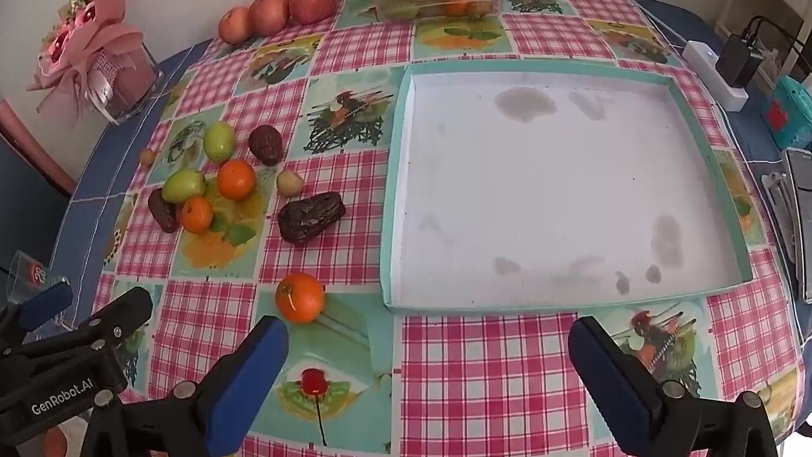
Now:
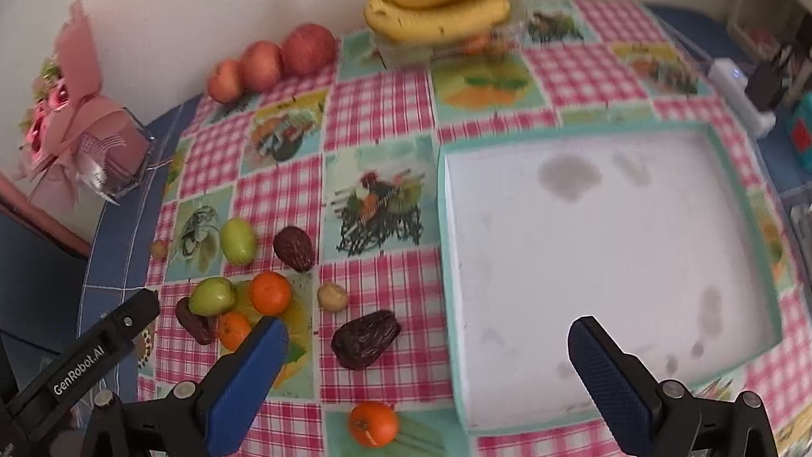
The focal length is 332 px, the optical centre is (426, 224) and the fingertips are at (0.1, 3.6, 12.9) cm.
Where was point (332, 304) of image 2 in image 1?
[288, 187]
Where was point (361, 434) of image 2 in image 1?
[283, 300]
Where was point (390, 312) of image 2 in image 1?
[337, 194]
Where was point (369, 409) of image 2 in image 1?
[297, 278]
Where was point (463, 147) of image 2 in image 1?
[428, 69]
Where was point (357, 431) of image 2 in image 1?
[281, 299]
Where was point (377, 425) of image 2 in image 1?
[301, 292]
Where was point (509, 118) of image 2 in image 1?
[476, 57]
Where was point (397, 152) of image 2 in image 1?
[373, 78]
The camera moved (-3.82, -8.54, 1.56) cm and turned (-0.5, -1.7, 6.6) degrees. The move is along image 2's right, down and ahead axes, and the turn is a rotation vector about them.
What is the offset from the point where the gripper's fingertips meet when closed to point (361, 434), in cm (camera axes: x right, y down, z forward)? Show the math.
Same point in image 1: (283, 300)
Lens distortion: too large to triangulate
Estimated depth ≈ 19.3 cm
Right of the camera ≈ -4.5 cm
Down from the camera ≈ 14.6 cm
From the fingertips = (right, down, depth) − fingertips = (-4.5, 14.6, 19.3) − (0.1, 3.6, 12.9) = (-4.6, 11.0, 6.4) cm
Is that point where the fingertips would close? no
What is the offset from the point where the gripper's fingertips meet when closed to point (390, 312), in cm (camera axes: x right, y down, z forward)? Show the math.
Same point in image 1: (337, 194)
Lens distortion: small
Corrected for the turn = (337, 194) rotated by (0.5, 1.7, -6.6) degrees = (344, 201)
Parallax in y = 201 − 312 = -111 px
Pixels from centre = 201 − 224 = -23 px
Depth = (focal length × move down − pixels from centre × move ahead) ÷ parallax = (332 × (-8.54) − (-23) × 1.56) ÷ (-111) = (-2835.28 − (-35.88)) ÷ (-111) = -2799.4 ÷ (-111) = 25.2 cm
Right of the camera ≈ -2.8 cm
Down from the camera ≈ 6.9 cm
From the fingertips = (right, down, depth) − fingertips = (-2.8, 6.9, 25.2) − (0.1, 3.6, 12.9) = (-2.9, 3.3, 12.3) cm
Is that point where the fingertips would close? no
